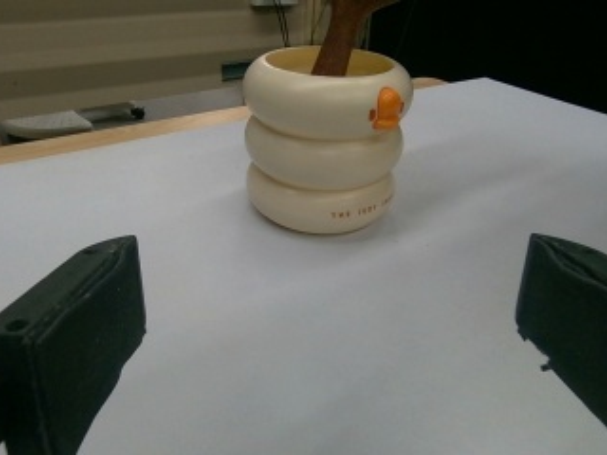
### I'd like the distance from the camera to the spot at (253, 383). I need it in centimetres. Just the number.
17.7

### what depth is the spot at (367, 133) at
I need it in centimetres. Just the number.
22.8

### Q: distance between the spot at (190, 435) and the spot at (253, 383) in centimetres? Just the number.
3.2

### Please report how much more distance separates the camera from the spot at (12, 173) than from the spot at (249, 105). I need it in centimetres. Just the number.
7.4

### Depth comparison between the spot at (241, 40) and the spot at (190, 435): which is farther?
spot at (241, 40)

